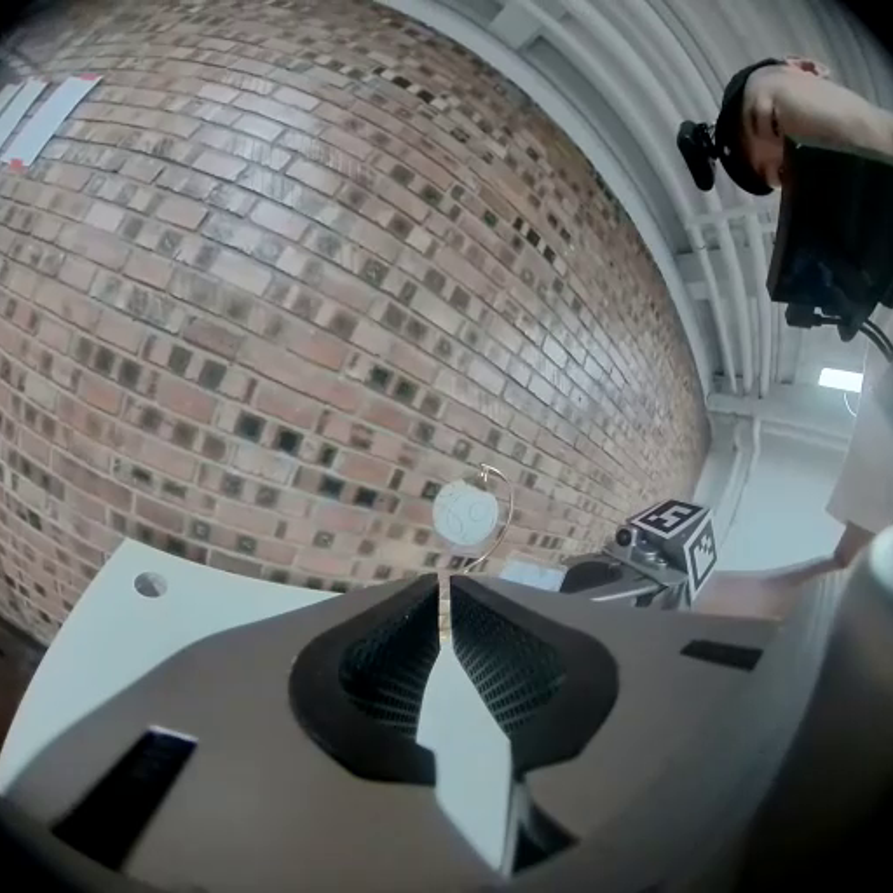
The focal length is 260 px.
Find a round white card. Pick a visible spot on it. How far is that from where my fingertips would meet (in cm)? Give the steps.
Where the fingertips would meet: pixel (459, 561), depth ~ 11.0 cm
Round white card: pixel (468, 513), depth ~ 49.6 cm
Forward = object depth - fingertip depth = 49.6 - 11.0 = 38.6 cm
Right of the fingertips ~ 4.4 cm
Down from the fingertips ~ 8.9 cm
Total distance = sqrt(forward**2 + right**2 + down**2) = sqrt(38.6**2 + 4.4**2 + 8.9**2) = 39.9 cm
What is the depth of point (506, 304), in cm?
60.7
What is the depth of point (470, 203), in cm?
50.3
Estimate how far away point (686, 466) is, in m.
1.70
